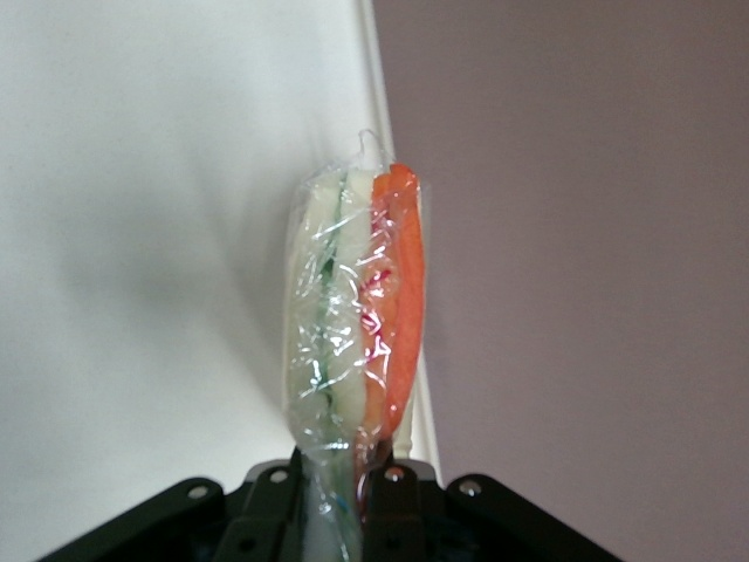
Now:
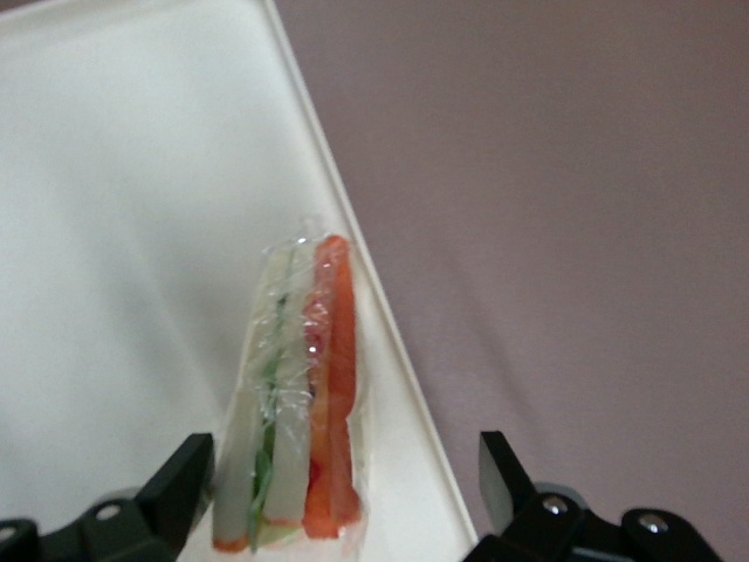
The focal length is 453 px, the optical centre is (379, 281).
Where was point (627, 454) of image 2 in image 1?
[577, 462]
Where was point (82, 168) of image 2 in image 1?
[134, 95]
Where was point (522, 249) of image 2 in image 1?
[533, 270]
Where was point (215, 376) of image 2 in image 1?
[234, 331]
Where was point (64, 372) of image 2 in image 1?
[83, 300]
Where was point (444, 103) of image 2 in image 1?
[496, 119]
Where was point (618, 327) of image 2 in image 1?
[595, 354]
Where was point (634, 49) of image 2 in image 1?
[667, 112]
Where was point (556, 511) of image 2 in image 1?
on the gripper
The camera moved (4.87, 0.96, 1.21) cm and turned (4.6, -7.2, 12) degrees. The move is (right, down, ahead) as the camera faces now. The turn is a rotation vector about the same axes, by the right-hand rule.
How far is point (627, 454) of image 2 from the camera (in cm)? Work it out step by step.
Same point in image 1: (577, 462)
Lens distortion: small
Without the rotation = (577, 462) rotated by (-4.6, 7.2, -12) degrees = (699, 464)
Shift in x = 699 - 627 = 72 px
Pixels from centre = 699 - 379 = 320 px
Depth = (focal length × move right - pixels from centre × move ahead) / shift = (453 × 4.87 - 320 × 1.21) / 72 = (2206.11 - 387.2) / 72 = 1818.91 / 72 = 25.3 cm
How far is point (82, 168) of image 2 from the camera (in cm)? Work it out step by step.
Same point in image 1: (134, 95)
Lens distortion: small
Without the rotation = (134, 95) rotated by (-4.6, 7.2, -12) degrees = (181, 190)
Shift in x = 181 - 82 = 99 px
Pixels from centre = 181 - 379 = -198 px
Depth = (focal length × move right - pixels from centre × move ahead) / shift = (453 × 4.87 - (-198) × 1.21) / 99 = (2206.11 - (-239.58)) / 99 = 2445.69 / 99 = 24.7 cm
